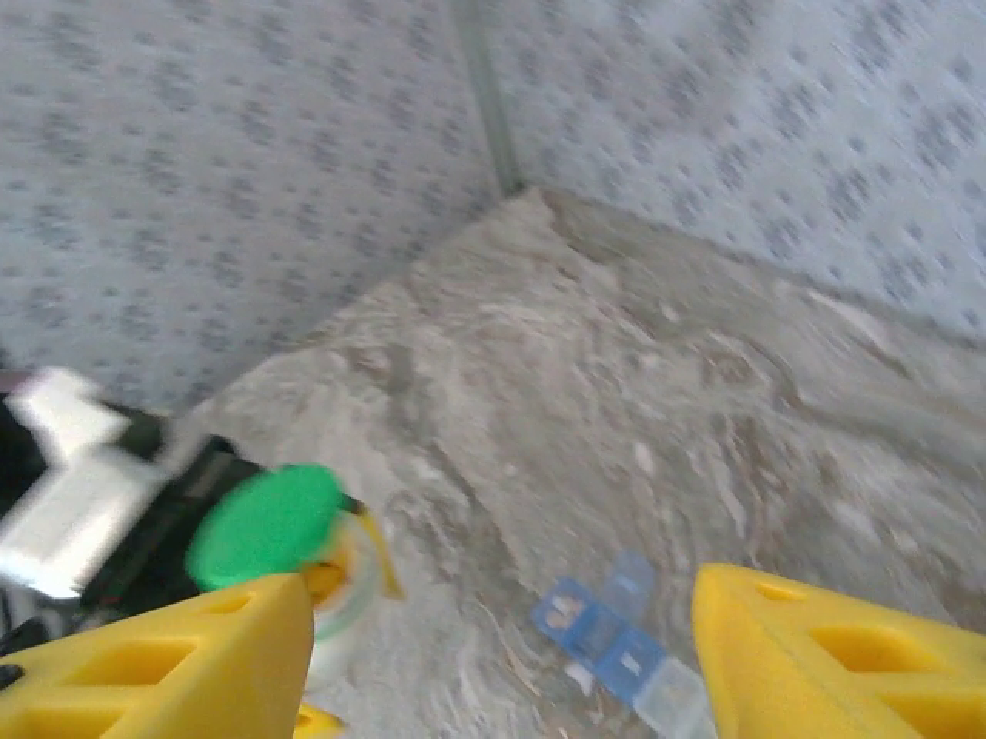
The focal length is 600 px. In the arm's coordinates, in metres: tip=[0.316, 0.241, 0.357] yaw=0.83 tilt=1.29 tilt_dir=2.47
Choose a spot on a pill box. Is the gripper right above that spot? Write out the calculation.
Pill box: at (617, 644)
Going straight down, the gripper lands: below the picture
Error right in the picture ≈ 0.005 m
Error up in the picture ≈ 0.123 m
Picture right, in the arm's axes = (cos(yaw), sin(yaw)) = (cos(0.83), sin(0.83)) = (0.675, 0.738)
Picture up, in the arm's axes = (-sin(yaw), cos(yaw)) = (-0.738, 0.675)
Move = error right × picture right + error up × picture up = 0.005 × (0.675, 0.738) + 0.123 × (-0.738, 0.675) = (-0.087, 0.087) m
New position = tip + move = (0.316, 0.241) + (-0.087, 0.087) = (0.229, 0.328) m
Distance to move = √((-0.087)² + 0.087²) = 0.123 m
Lined up (within 0.02 m)? 0.123 ≥ 0.02, so no
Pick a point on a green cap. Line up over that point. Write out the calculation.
Green cap: at (264, 525)
Going straight down, the gripper lands: below the picture
Error right in the picture ≈ -0.066 m
Error up in the picture ≈ 0.039 m
Picture right, in the arm's axes = (cos(yaw), sin(yaw)) = (cos(0.83), sin(0.83)) = (0.675, 0.738)
Picture up, in the arm's axes = (-sin(yaw), cos(yaw)) = (-0.738, 0.675)
Move = error right × picture right + error up × picture up = -0.066 × (0.675, 0.738) + 0.039 × (-0.738, 0.675) = (-0.073, -0.022) m
New position = tip + move = (0.316, 0.241) + (-0.073, -0.022) = (0.243, 0.219) m
Distance to move = √((-0.073)² + (-0.022)²) = 0.076 m
Already lined up (within 0.02 m)? 0.076 ≥ 0.02, so no
